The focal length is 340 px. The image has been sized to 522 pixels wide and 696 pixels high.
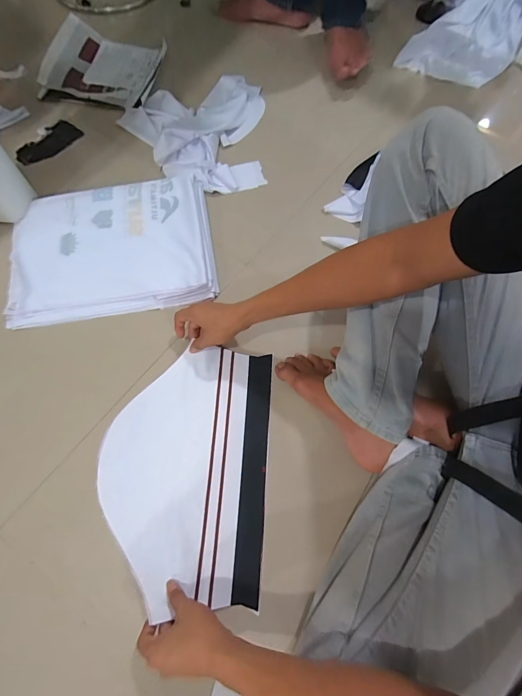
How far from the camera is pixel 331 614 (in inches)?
16.24

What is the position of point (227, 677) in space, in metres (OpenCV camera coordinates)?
(-0.035, 0.349, 0.370)

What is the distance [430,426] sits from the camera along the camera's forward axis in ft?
1.68

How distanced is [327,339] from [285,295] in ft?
0.60

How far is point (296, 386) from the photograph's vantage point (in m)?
0.55

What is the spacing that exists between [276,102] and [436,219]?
2.259 feet

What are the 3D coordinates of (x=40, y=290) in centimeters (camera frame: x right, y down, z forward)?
(-41.8, -11.0, 65.0)

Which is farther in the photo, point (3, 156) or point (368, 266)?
point (3, 156)

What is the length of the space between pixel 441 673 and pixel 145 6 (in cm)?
157.4

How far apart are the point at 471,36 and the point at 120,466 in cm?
136.7

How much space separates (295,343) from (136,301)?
1.021 feet

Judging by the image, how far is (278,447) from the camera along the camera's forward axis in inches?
22.63

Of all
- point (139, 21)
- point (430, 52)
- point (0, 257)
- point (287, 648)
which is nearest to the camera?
point (287, 648)

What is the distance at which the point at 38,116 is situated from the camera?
0.82 m

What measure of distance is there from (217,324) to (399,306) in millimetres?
267

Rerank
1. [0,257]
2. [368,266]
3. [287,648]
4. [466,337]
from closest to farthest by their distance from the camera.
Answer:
[368,266] < [466,337] < [287,648] < [0,257]

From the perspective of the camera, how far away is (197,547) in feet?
1.73

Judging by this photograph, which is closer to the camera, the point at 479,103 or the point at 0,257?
the point at 0,257

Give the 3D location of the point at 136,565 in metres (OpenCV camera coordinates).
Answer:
(-0.180, 0.314, 0.503)

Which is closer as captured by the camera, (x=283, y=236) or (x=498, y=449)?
(x=498, y=449)

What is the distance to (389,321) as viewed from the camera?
1.481 ft

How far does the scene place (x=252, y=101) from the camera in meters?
0.82

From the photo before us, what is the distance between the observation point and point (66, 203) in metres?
0.69
